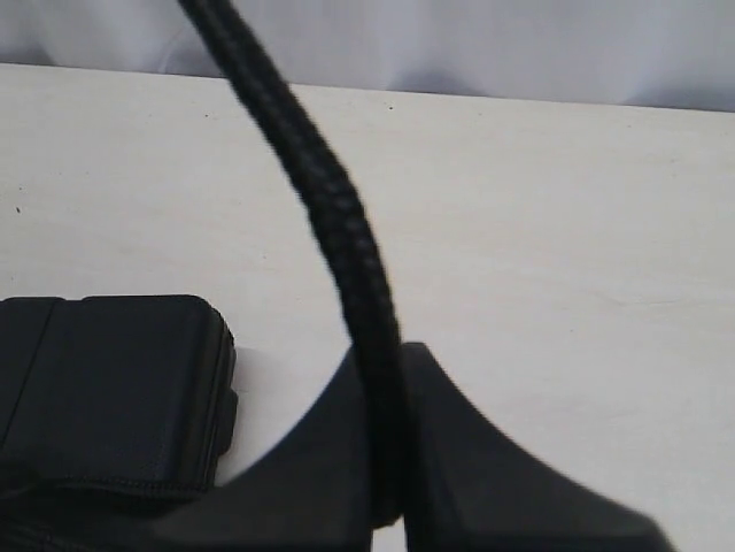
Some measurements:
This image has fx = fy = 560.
how far away is pixel (565, 343) from the camera in this shot
Give it in cm. Format: JSON

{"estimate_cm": 31.2}

Estimate the distance from the camera to pixel (279, 435). Give it in cm. Format: JSON

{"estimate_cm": 29.1}

Find the depth of pixel (493, 132). Give it in cm. Format: JSON

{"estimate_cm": 41.1}

Length of the straight line joining pixel (279, 435) and pixel (493, 132)? Give it in cm. Format: JSON

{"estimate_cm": 25.6}

